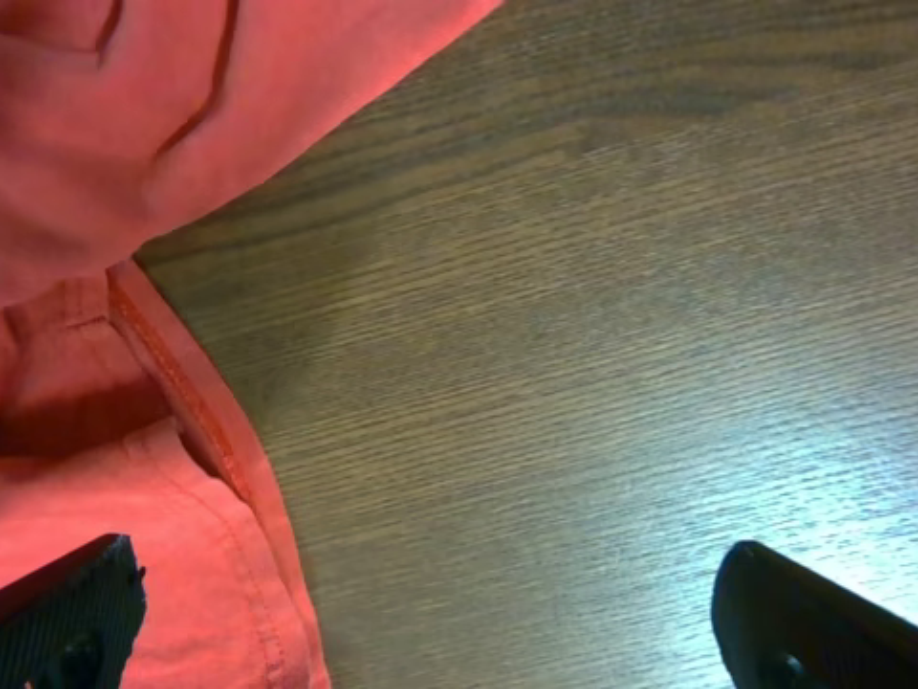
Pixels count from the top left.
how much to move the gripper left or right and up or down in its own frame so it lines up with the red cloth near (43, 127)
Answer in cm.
It's 12.4cm left and 5.2cm up in the gripper's frame.

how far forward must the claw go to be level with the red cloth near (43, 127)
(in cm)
Roughly 13.5cm ahead of the tips.

